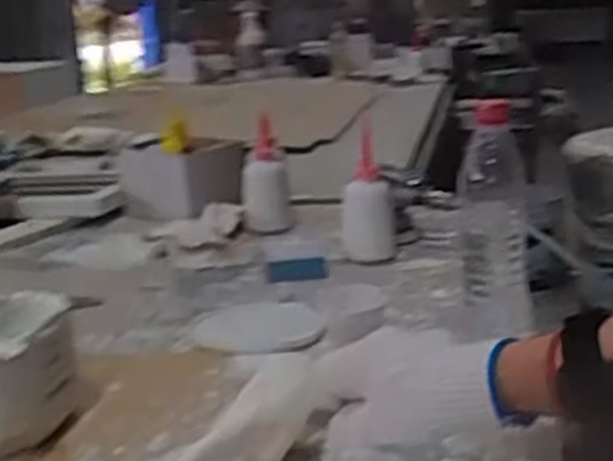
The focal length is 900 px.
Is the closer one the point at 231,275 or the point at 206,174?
the point at 231,275

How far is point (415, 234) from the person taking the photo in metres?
1.138

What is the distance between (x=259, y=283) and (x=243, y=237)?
0.145 meters

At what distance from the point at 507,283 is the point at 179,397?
28.8 cm

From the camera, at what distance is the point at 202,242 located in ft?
3.642

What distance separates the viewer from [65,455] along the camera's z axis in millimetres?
639

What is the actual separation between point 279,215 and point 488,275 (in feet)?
1.737

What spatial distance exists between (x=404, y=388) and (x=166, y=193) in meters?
0.956

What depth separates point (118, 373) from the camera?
2.535 ft

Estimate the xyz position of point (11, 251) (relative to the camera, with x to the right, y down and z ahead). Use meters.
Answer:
(-0.378, 0.027, 1.186)

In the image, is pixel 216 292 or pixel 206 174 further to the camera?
pixel 206 174

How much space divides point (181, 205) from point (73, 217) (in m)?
0.227

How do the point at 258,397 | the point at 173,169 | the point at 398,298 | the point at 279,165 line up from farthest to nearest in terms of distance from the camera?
the point at 173,169 → the point at 279,165 → the point at 398,298 → the point at 258,397

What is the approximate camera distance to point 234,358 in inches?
31.20

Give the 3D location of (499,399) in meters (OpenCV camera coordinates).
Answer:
(0.104, 0.091, 0.483)

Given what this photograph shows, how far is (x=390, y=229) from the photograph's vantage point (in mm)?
1126

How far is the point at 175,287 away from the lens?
1.022 m

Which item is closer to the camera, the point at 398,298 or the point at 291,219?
the point at 398,298

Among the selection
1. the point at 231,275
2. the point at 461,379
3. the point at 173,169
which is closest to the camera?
the point at 461,379

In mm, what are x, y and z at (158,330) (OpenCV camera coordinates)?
(-141, 95, 878)

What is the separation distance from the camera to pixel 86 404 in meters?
0.720

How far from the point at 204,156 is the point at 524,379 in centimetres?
91.1

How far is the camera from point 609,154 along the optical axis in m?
2.565
